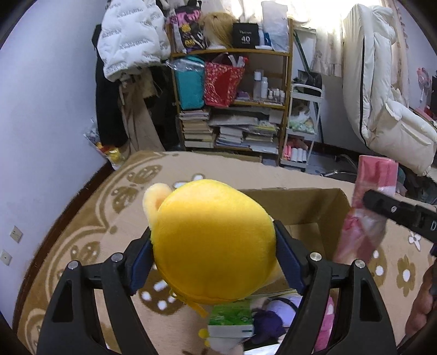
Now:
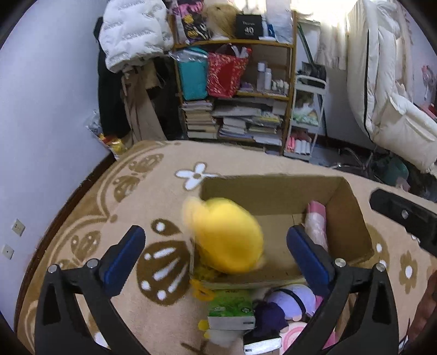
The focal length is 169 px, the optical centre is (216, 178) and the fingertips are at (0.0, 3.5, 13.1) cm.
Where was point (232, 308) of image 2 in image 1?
[231, 317]
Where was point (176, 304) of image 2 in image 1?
[176, 313]
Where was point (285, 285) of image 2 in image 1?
[283, 294]
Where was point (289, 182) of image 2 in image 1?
[287, 195]
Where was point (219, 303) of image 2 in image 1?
[219, 312]
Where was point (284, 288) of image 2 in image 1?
[282, 297]
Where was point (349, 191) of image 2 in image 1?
[346, 203]
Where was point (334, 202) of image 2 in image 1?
[331, 213]
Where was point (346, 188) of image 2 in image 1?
[343, 199]
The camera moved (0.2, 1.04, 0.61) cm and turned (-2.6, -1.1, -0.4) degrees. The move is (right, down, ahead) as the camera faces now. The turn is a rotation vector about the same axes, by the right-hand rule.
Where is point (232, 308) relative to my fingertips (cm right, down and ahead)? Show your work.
Match in image 1: (231, 317)
Lens distortion: too large to triangulate
Estimated depth ≈ 15.7 cm
Right of the camera ≈ 1.9 cm
Down from the camera ≈ 15.6 cm
Offset = (right, down, depth) − fingertips = (1.9, 15.6, 15.7) − (0.0, 3.5, 13.1) = (1.9, 12.1, 2.6) cm
Would the fingertips close on that exact spot? no
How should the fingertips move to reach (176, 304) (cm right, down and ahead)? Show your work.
Match in image 1: (176, 313)
Lens distortion: too large to triangulate
Estimated depth ≈ 20.9 cm
Right of the camera ≈ -6.4 cm
Down from the camera ≈ 20.1 cm
Offset = (right, down, depth) − fingertips = (-6.4, 20.1, 20.9) − (0.0, 3.5, 13.1) = (-6.4, 16.6, 7.8) cm
Would the fingertips close on that exact spot? no
